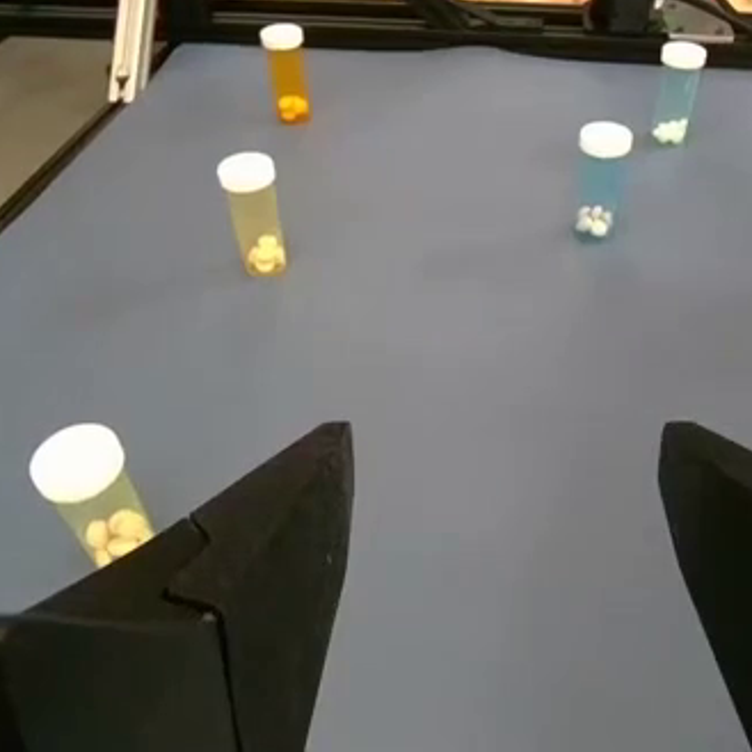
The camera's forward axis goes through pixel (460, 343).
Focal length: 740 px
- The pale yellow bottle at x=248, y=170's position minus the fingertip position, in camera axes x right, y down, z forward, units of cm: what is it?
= -11.2, -9.9, 25.3
